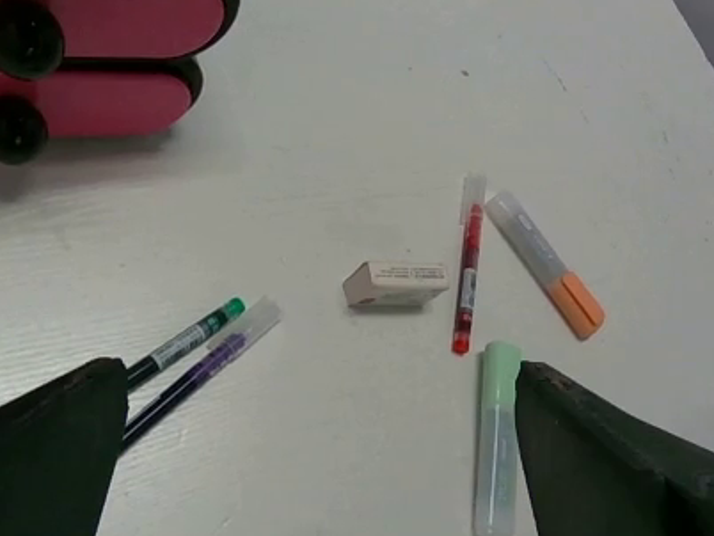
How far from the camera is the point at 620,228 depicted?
0.572 metres

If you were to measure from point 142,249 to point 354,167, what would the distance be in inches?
6.14

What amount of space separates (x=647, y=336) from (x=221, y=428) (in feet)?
1.129

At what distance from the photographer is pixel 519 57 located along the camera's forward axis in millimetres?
606

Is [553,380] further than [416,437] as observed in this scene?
No

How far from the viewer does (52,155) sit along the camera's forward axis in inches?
14.26

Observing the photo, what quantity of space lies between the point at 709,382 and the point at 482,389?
22.6 cm

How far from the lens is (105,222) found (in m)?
0.360

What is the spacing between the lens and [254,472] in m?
0.340

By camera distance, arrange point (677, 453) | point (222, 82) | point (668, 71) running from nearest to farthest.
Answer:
point (677, 453) → point (222, 82) → point (668, 71)

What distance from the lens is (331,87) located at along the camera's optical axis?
482mm

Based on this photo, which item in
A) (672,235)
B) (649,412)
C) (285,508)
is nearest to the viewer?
(285,508)

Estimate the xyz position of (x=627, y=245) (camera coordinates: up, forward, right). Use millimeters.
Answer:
(18, 565, 218)

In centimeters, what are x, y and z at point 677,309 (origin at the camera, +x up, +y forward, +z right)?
(-3.4, 56.1, 25.7)

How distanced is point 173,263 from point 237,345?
56mm

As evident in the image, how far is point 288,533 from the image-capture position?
0.335 meters

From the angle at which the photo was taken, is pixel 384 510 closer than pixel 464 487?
Yes

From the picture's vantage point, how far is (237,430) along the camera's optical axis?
34.5 centimetres

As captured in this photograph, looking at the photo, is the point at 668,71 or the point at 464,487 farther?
the point at 668,71

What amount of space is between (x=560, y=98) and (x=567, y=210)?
0.120 metres

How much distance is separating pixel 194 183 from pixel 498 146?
0.251m

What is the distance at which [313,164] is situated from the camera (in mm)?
444

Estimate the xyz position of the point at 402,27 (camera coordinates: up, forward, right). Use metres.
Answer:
(0.186, 0.548, 0.035)
